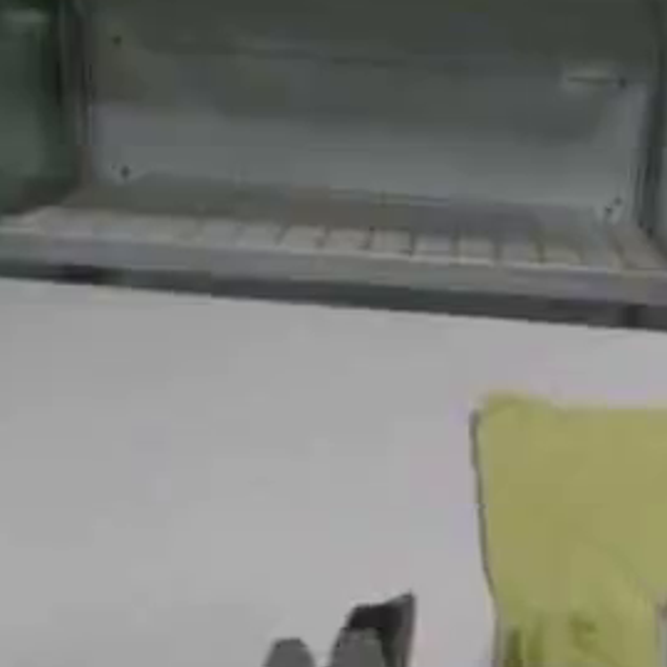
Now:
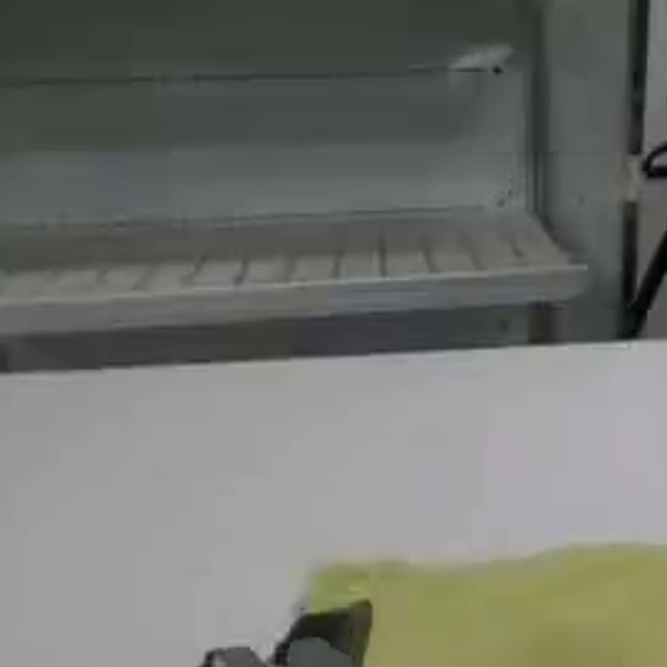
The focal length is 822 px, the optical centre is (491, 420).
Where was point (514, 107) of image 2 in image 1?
[634, 121]
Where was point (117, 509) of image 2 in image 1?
[304, 409]
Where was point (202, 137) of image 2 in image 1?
[341, 114]
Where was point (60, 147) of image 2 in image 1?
[213, 109]
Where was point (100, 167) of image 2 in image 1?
[245, 131]
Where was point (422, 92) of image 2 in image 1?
[550, 97]
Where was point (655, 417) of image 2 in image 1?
out of view
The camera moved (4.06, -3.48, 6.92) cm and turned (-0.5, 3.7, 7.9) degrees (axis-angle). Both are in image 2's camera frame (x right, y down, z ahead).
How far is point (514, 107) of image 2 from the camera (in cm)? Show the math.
In image 1: (634, 121)
Lens distortion: small
Corrected for the turn = (634, 121) rotated by (0.5, -3.7, -7.9) degrees = (538, 102)
Shift in x = 538 - 514 = 24 px
Pixels from centre = 538 - 491 = 47 px
Depth = (focal length · move right - pixels from centre · move ahead) / shift = (822 · 4.06 - 47 · 6.92) / 24 = (3337.32 - 325.24) / 24 = 3012.08 / 24 = 125.5 cm
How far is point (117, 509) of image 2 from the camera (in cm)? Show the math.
In image 1: (304, 409)
Lens distortion: small
Corrected for the turn = (304, 409) rotated by (0.5, -3.7, -7.9) degrees = (247, 432)
Shift in x = 247 - 117 = 130 px
Pixels from centre = 247 - 491 = -244 px
Depth = (focal length · move right - pixels from centre · move ahead) / shift = (822 · 4.06 - (-244) · 6.92) / 130 = (3337.32 - (-1688.48)) / 130 = 5025.8 / 130 = 38.7 cm
